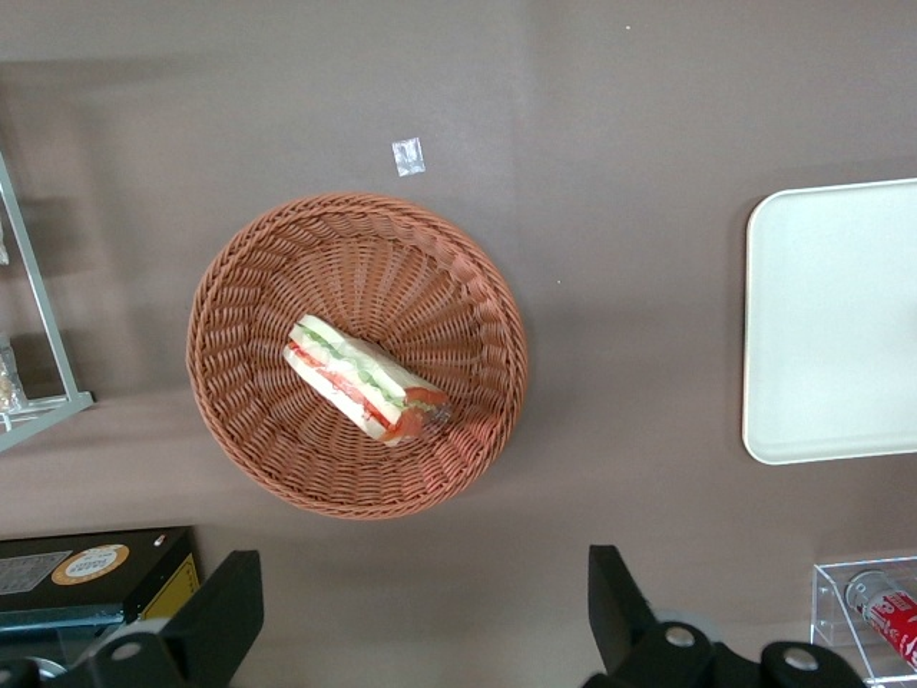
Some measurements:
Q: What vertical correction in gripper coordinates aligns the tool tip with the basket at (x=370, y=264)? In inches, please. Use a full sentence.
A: The up/down move of the end effector in its own frame that lines it up with the basket at (x=370, y=264) is 2.9 in up.
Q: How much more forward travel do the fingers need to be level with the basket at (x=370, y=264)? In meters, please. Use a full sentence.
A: The approach depth from the fingertips to the basket at (x=370, y=264) is about 0.356 m.
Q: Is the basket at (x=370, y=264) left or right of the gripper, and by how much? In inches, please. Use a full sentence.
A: With respect to the gripper tips, the lateral displacement of the basket at (x=370, y=264) is 2.7 in left.
